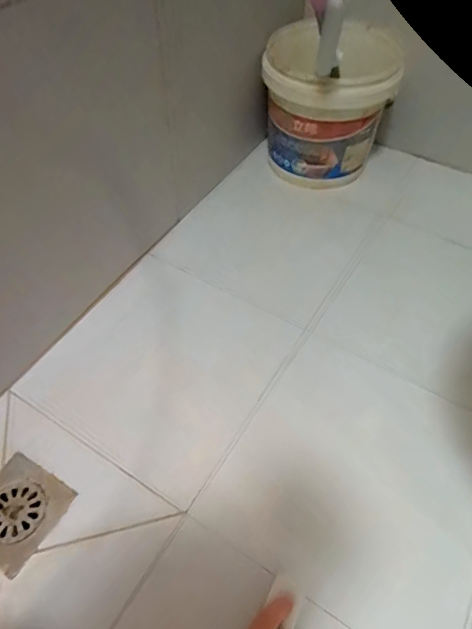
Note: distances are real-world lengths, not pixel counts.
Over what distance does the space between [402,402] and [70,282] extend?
47.5cm

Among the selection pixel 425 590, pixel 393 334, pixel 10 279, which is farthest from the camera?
pixel 393 334

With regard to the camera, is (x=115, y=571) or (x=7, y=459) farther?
(x=7, y=459)

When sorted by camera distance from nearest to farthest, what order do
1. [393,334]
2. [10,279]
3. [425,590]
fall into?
[425,590] → [10,279] → [393,334]

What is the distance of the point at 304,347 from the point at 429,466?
0.214 metres

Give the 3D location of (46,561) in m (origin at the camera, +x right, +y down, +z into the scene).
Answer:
(-0.208, 0.271, 0.482)

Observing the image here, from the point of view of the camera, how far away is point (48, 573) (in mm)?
475

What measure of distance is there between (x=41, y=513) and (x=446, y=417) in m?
0.511

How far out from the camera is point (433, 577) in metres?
0.467

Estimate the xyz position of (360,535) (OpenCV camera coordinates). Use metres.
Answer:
(0.141, 0.251, 0.499)

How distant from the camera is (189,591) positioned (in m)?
0.465

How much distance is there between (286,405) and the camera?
58.0cm

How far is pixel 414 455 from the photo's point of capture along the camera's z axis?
0.545 metres

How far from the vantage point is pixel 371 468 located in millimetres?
540

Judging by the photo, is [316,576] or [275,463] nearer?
[316,576]

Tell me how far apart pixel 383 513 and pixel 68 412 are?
414mm

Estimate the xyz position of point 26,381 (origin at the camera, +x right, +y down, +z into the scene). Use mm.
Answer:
(-286, 92, 603)

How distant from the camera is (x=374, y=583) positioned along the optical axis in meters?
0.467

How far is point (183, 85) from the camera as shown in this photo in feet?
2.100

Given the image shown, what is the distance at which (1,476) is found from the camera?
0.530 meters

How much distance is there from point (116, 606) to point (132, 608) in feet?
0.056

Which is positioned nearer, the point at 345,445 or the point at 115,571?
the point at 115,571

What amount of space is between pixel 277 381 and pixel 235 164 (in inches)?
18.08
